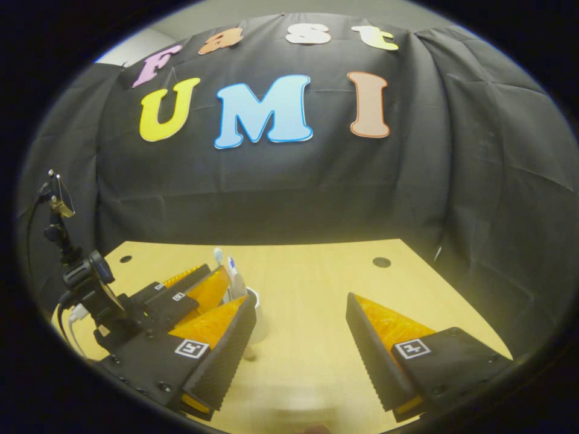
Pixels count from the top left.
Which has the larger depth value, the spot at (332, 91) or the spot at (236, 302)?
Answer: The spot at (332, 91)
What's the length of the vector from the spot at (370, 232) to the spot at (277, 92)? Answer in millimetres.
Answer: 681 mm
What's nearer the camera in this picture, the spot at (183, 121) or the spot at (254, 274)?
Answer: The spot at (254, 274)
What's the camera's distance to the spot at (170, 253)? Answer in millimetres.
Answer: 566 mm
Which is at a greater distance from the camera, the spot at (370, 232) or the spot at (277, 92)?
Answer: The spot at (370, 232)
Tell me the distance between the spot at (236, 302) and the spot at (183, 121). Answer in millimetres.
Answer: 788 mm
